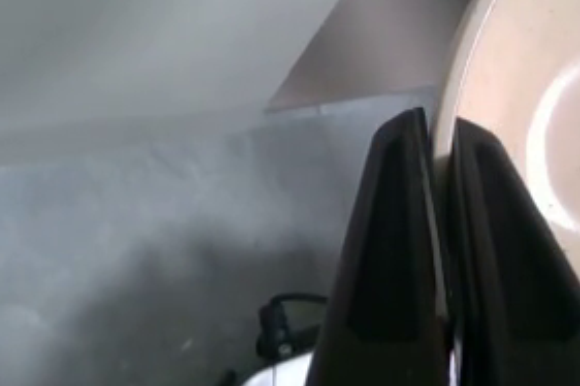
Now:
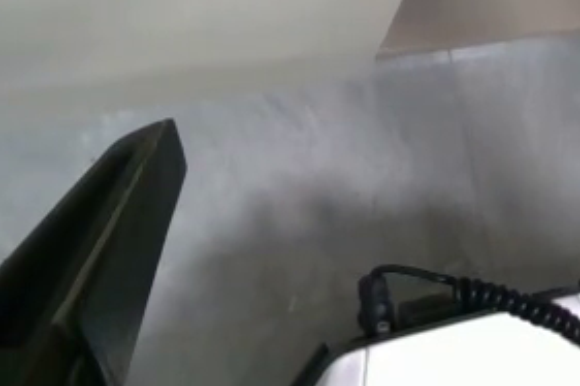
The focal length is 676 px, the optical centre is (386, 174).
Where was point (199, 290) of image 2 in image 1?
[85, 341]
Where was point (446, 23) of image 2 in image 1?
[319, 81]
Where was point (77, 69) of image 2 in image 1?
out of view
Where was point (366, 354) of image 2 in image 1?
[273, 372]
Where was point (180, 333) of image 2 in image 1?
out of view
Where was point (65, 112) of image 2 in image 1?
out of view
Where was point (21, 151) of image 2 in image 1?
out of view
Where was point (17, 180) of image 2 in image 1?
out of view
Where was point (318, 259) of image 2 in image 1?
[204, 302]
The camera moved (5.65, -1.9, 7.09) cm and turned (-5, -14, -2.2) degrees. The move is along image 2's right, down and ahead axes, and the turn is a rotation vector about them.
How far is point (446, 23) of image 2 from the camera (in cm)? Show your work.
Match in image 1: (319, 81)
Lens distortion: small
Without the rotation = (319, 81) rotated by (5, 14, 2.2) degrees = (490, 20)
Shift in x = 490 − 446 = 44 px
Pixels from centre = 490 − 386 = 104 px
Depth = (focal length × move right − pixels from centre × move ahead) ÷ shift = (676 × 5.65 − 104 × 7.09) ÷ 44 = (3819.4 − 737.36) ÷ 44 = 3082.04 ÷ 44 = 70.0 cm
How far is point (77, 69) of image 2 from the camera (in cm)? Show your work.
Match in image 1: out of view, so can't triangulate
Depth ≈ 48.8 cm
